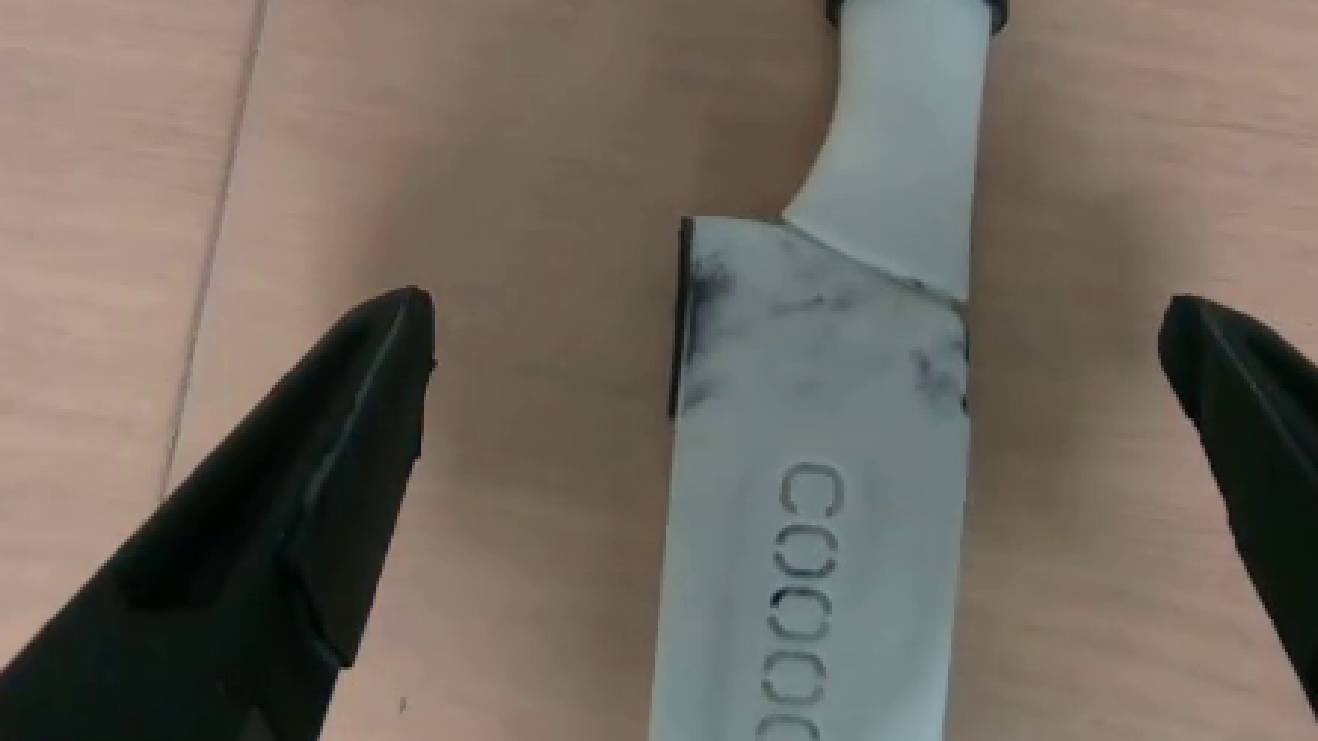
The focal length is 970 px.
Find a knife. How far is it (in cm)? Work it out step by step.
Location: (818, 366)
Edge pixels: (680, 320), (966, 347)
Span in the image = sqrt((966 - 680)^2 + (347 - 320)^2) = 287 px
True span: about 4.4 cm
Distance from the camera = focal length * true span / span in the image = 970 * 4.4 / 287 = 14.9 cm
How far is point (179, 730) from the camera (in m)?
0.068
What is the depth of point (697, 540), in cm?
14.5
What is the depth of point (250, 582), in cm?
8.0
